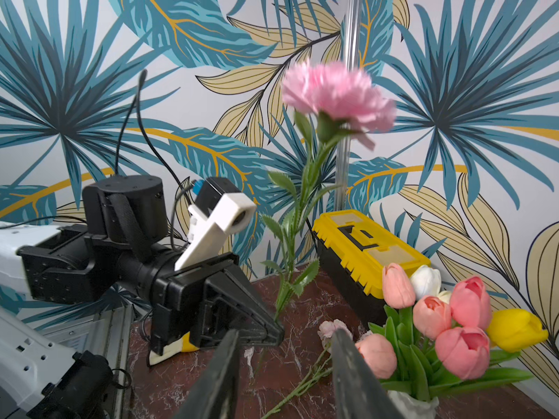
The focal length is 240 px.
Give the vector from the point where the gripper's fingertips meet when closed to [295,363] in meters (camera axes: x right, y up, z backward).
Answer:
(0.033, -0.270, -0.431)

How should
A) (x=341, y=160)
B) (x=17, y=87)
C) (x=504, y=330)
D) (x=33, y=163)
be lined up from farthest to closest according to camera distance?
(x=341, y=160), (x=33, y=163), (x=17, y=87), (x=504, y=330)

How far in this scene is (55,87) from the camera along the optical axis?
485mm

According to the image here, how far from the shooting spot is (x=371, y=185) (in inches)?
30.56

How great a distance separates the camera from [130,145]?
57.2 centimetres

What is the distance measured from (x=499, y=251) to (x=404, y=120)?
1.204ft

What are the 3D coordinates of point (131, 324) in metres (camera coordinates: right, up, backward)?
(-0.393, -0.285, -0.639)

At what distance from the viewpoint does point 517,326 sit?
22.2 centimetres

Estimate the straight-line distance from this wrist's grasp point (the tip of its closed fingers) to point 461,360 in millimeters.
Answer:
195

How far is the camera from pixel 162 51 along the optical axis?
53.9 centimetres

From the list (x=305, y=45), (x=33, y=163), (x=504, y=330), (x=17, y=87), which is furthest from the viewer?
(x=305, y=45)

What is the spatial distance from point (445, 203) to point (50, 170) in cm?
91.9

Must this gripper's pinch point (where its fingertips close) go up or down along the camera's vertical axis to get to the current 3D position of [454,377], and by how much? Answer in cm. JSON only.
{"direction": "down", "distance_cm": 10.7}

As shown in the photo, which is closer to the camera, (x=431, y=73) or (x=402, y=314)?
(x=402, y=314)

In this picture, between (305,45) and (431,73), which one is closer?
(431,73)

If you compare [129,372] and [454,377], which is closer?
[454,377]

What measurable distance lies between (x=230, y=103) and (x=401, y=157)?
500mm

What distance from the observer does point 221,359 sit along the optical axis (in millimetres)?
78

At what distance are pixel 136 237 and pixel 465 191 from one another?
64.6 centimetres

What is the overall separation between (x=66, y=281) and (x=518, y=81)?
29.32 inches

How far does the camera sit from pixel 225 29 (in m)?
0.578

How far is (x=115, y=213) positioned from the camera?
0.232 meters

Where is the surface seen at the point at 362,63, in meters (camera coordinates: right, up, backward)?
(0.261, 0.428, -0.725)

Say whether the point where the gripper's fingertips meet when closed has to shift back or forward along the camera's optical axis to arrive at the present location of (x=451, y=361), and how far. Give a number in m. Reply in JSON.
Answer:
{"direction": "forward", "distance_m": 0.108}

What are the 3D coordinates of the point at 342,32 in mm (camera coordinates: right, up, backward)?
(197, 510, -715)

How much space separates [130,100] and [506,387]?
0.988 m

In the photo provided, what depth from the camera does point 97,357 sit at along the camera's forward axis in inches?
15.62
